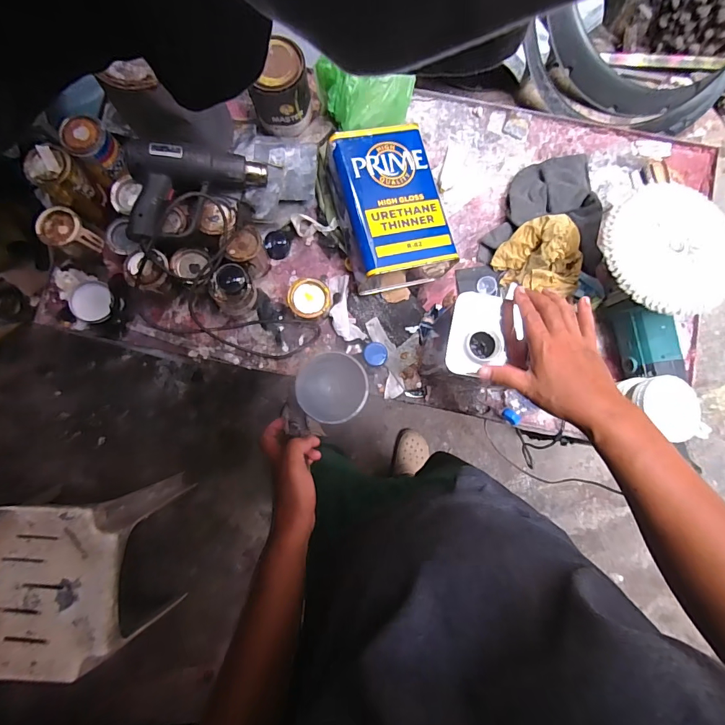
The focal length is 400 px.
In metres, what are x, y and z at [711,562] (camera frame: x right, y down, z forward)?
(0.300, 0.172, 0.341)

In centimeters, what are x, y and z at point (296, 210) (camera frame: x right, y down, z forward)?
(-12.8, -29.4, 77.1)

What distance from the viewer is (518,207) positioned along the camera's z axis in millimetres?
748

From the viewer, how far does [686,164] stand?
0.795m

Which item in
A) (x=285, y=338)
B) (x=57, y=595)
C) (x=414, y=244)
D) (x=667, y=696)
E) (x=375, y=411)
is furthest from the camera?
(x=375, y=411)

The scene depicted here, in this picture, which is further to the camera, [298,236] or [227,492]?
[227,492]

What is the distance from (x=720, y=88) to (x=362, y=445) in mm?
1918

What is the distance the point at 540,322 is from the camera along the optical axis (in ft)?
1.467

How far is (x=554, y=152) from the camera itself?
80.2 centimetres

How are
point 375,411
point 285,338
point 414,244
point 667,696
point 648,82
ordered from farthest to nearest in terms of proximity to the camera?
point 648,82, point 375,411, point 285,338, point 414,244, point 667,696

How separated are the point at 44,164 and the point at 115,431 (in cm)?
102.9

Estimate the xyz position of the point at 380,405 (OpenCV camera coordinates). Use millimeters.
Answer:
(61, 149, 1368)

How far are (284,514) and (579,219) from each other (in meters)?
0.714

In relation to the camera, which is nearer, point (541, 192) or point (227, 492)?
point (541, 192)

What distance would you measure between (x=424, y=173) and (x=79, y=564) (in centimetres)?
119.3

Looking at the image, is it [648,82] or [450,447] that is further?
[648,82]

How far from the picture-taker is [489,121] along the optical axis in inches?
31.43

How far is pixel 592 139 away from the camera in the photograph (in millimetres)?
802

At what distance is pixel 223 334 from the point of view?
0.736 m

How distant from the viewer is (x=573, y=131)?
0.804m

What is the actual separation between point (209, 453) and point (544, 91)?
1791 mm

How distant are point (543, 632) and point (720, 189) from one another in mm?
2028

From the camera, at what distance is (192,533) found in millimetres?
1442
